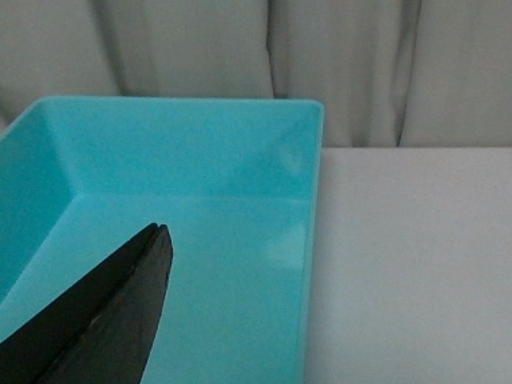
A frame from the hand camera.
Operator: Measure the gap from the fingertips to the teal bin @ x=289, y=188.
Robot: I'd put it at 37.5 cm.
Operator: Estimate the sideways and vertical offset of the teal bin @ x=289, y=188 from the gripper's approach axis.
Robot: You'd move 4.4 cm to the left and 22.2 cm down.
